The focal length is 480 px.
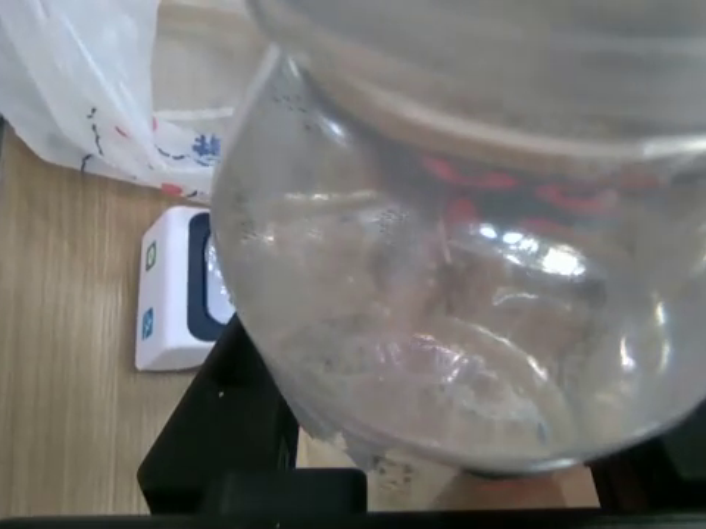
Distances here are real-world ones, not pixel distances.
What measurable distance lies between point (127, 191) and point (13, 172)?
0.07 m

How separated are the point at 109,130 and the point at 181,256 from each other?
91mm

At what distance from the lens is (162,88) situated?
1.330ft

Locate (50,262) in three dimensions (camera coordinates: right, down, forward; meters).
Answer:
(-0.187, -0.001, 0.307)

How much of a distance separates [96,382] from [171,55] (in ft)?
0.92

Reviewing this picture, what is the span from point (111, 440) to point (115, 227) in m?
0.14

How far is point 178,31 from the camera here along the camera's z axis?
0.41 m

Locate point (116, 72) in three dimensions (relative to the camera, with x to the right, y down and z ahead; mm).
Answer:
(-135, -110, 281)

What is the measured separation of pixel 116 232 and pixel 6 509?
0.565 ft

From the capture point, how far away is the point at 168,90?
0.41m

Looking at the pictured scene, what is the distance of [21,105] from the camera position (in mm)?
322

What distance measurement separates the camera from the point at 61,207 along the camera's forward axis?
328mm

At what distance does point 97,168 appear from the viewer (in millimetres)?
341

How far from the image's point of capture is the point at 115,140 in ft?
1.02

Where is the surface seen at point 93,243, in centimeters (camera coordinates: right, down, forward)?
(-17.3, -1.4, 33.0)

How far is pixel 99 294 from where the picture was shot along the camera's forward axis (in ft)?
1.04

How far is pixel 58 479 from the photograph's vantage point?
0.26 metres

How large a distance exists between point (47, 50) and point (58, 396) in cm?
19.5
